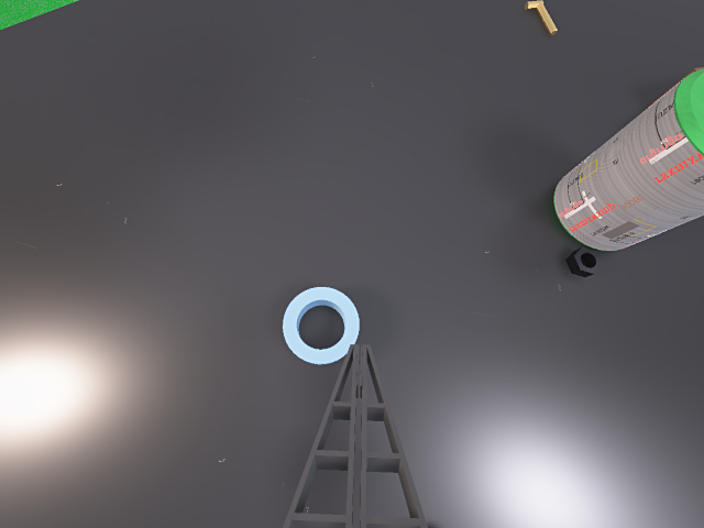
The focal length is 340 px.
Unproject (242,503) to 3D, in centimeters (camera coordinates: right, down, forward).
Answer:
(-6.5, 14.3, 20.2)

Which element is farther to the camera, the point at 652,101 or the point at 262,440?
the point at 652,101

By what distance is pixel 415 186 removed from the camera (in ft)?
0.91

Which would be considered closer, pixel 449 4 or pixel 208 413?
pixel 208 413

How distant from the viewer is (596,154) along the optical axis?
239 millimetres

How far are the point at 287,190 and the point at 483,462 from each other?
0.23 meters

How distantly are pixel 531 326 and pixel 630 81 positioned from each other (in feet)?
0.90

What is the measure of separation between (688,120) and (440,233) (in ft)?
0.48

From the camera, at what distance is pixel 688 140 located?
0.576ft

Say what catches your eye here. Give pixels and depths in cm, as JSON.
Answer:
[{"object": "nut", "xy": [589, 260], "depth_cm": 26.3}, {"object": "hex key", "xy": [542, 14], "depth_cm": 34.3}, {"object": "can", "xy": [640, 175], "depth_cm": 20.3}]

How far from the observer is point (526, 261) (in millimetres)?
263

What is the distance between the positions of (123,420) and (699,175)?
359 mm

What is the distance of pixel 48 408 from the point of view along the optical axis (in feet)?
0.69

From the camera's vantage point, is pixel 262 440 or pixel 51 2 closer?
pixel 262 440

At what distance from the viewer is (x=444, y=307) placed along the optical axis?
247mm

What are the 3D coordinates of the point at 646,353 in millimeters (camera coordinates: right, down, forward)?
(216, 66, 248)

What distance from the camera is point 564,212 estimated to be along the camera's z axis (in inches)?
10.42

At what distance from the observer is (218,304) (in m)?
0.24
